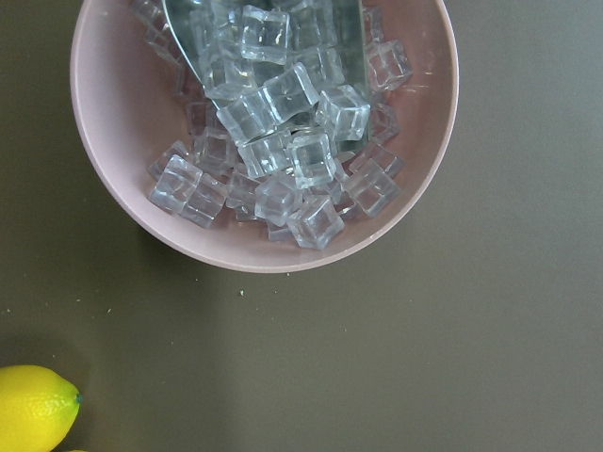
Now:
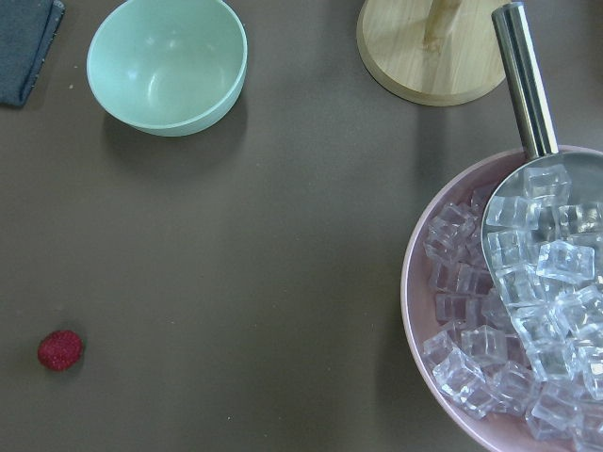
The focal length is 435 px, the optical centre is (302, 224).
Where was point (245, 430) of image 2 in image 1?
[3, 272]
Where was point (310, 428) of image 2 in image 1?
[72, 261]
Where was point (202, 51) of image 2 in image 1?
out of view
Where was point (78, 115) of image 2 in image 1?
out of view
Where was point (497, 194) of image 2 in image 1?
out of view
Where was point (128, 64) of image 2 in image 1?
out of view
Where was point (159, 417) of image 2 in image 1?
out of view
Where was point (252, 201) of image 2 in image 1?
out of view
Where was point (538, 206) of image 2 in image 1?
out of view
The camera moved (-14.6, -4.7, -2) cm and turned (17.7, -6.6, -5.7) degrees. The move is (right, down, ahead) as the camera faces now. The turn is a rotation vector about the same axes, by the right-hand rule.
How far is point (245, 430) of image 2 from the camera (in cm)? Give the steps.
Match in image 1: (3, 272)
Lens distortion: small
With the camera's turn undone = (3, 272) rotated by (-17.7, 6.6, 5.7) degrees = (44, 380)
Shift in x = 44 − 245 = -201 px
Pixels from centre = 44 − 302 = -258 px
Depth = (focal length × move right − pixels from centre × move ahead) ÷ shift = (435 × (-14.6) − (-258) × (-2)) ÷ (-201) = (-6351 − 516) ÷ (-201) = -6867 ÷ (-201) = 34.2 cm
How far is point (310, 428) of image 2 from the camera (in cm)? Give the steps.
Match in image 1: (72, 261)
Lens distortion: small
With the camera's turn undone = (72, 261) rotated by (-17.7, 6.6, 5.7) degrees = (111, 377)
Shift in x = 111 − 310 = -199 px
Pixels from centre = 111 − 302 = -191 px
Depth = (focal length × move right − pixels from centre × move ahead) ÷ shift = (435 × (-14.6) − (-191) × (-2)) ÷ (-199) = (-6351 − 382) ÷ (-199) = -6733 ÷ (-199) = 33.8 cm
